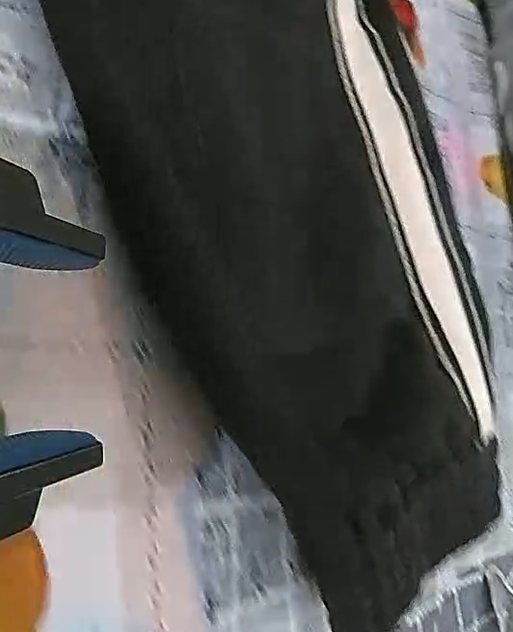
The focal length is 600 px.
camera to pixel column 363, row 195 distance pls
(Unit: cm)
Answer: 29.0 centimeters
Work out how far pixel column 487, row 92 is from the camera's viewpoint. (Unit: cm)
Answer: 52.2 centimeters
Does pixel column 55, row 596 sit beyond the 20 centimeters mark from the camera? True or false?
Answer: False
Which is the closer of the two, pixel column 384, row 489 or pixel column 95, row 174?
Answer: Pixel column 95, row 174
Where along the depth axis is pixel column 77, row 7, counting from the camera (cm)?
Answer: 18.4 centimeters
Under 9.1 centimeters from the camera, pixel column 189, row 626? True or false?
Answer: False
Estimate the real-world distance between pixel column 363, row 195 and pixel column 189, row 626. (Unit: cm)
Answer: 21.1 centimeters
